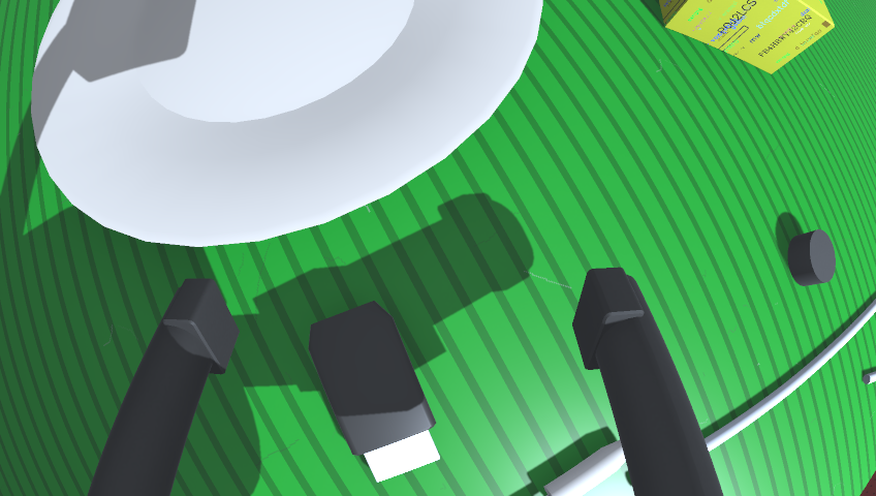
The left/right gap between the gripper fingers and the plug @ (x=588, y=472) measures five centimetres right.
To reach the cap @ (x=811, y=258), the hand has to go right.
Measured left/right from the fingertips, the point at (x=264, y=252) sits four centimetres left.
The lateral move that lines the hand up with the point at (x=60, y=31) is fourteen centimetres left.
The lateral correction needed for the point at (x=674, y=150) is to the right.
